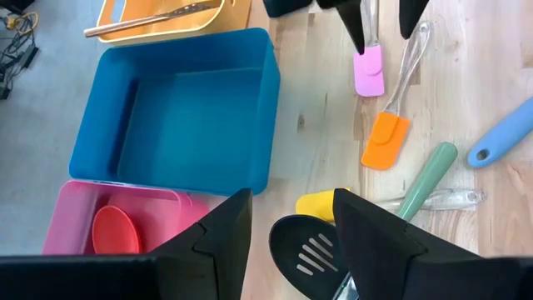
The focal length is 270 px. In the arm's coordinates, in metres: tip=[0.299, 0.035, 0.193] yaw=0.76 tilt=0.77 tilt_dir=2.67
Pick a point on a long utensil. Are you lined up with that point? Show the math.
Long utensil: at (128, 24)
Spot straight below the gripper: (337, 234)
Offset right in the picture ≈ -0.243 m
Offset up in the picture ≈ 0.274 m
Picture right, in the arm's axes = (cos(yaw), sin(yaw)) = (cos(0.76), sin(0.76)) = (0.725, 0.689)
Picture up, in the arm's axes = (-sin(yaw), cos(yaw)) = (-0.689, 0.725)
Move = offset right * picture right + offset up * picture up = -0.243 * (0.725, 0.689) + 0.274 * (-0.689, 0.725) = (-0.365, 0.031) m
Target = tip + move = (0.299, 0.035) + (-0.365, 0.031) = (-0.066, 0.066) m
Length of the move = sqrt((-0.365)^2 + 0.031^2) = 0.366 m
Lined up (within 0.02 m)? 0.366 >= 0.02, so no
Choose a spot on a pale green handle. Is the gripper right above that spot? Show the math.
Pale green handle: at (443, 157)
Spot straight below the gripper: (337, 234)
Offset right in the picture ≈ 0.105 m
Offset up in the picture ≈ 0.064 m
Picture right, in the arm's axes = (cos(yaw), sin(yaw)) = (cos(0.76), sin(0.76)) = (0.725, 0.689)
Picture up, in the arm's axes = (-sin(yaw), cos(yaw)) = (-0.689, 0.725)
Move = offset right * picture right + offset up * picture up = 0.105 * (0.725, 0.689) + 0.064 * (-0.689, 0.725) = (0.032, 0.119) m
Target = tip + move = (0.299, 0.035) + (0.032, 0.119) = (0.331, 0.154) m
Length of the move = sqrt(0.032^2 + 0.119^2) = 0.123 m
Lined up (within 0.02 m)? 0.123 >= 0.02, so no
